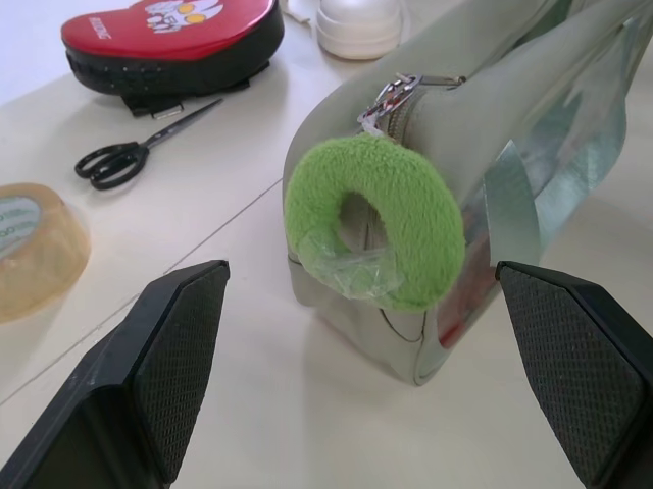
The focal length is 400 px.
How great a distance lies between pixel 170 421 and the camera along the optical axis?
2.65 inches

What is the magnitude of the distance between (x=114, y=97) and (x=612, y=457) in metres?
0.544

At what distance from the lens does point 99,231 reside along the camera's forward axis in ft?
1.114

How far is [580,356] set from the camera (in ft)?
0.232

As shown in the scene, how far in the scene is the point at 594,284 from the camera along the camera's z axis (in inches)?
3.00

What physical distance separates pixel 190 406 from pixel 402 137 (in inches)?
4.31

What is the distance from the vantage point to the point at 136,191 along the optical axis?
1.205 feet

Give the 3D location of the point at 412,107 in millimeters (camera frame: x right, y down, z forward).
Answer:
(31, -49, 144)

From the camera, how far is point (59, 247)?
293 mm

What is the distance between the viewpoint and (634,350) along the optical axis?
0.062 metres

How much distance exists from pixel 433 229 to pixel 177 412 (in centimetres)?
8.5

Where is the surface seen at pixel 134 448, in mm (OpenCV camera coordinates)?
(-29, 31, 61)

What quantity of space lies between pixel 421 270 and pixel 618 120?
19.5 cm

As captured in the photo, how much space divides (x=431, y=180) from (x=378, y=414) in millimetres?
155

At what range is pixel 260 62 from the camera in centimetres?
43.9

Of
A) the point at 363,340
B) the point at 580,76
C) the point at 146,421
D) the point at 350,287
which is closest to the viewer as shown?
the point at 146,421

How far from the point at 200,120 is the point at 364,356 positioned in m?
0.316

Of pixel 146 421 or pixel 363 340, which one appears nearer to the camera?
pixel 146 421

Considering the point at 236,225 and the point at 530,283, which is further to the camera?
the point at 236,225

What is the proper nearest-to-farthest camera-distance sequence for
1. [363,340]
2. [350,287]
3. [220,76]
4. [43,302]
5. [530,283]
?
[530,283] < [350,287] < [363,340] < [43,302] < [220,76]

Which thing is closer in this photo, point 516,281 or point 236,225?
point 516,281

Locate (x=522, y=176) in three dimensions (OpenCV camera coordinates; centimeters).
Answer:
(7.7, -2.7, 15.8)

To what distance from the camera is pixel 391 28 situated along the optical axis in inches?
18.48
